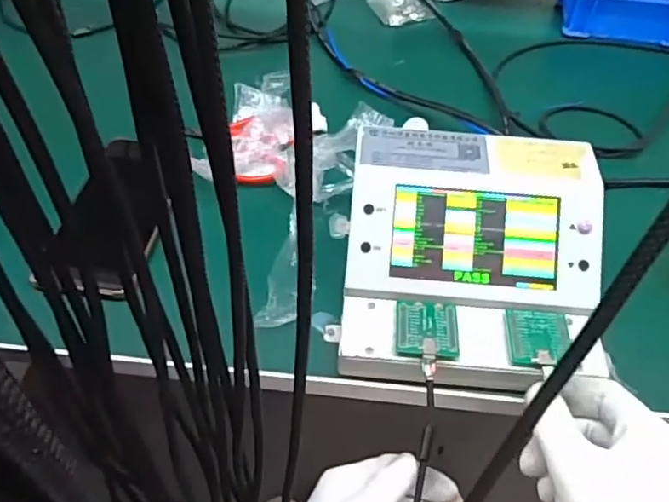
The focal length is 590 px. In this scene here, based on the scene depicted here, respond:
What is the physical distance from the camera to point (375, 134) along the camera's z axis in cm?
42.4

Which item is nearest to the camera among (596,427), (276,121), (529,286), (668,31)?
(596,427)

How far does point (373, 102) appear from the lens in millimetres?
595

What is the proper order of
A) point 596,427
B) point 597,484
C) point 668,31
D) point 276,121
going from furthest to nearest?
point 668,31
point 276,121
point 596,427
point 597,484

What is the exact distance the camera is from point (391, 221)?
0.397 metres

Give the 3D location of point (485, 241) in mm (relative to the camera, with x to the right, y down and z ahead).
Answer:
(102, -6, 396)

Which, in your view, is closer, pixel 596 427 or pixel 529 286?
pixel 596 427

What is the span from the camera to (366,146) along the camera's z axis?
412mm

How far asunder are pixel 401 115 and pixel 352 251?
0.234m

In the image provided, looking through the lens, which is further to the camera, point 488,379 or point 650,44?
point 650,44

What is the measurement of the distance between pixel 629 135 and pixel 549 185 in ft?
0.702

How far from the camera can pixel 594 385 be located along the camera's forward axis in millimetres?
343

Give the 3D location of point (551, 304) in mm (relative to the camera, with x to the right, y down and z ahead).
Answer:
(145, 36, 389)

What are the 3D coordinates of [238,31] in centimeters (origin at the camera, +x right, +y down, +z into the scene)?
(-10.8, -24.8, 66.2)

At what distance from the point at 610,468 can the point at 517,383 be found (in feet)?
0.229

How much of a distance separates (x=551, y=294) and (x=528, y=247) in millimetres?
35

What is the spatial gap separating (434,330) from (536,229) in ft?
0.327

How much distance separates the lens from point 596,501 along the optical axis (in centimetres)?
30.3

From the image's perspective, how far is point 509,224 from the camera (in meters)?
0.396

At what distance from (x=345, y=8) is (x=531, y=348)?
0.499 meters

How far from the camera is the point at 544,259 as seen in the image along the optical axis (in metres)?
0.393

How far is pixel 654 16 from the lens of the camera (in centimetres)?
64.2

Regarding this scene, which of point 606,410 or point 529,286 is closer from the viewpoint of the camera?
point 606,410
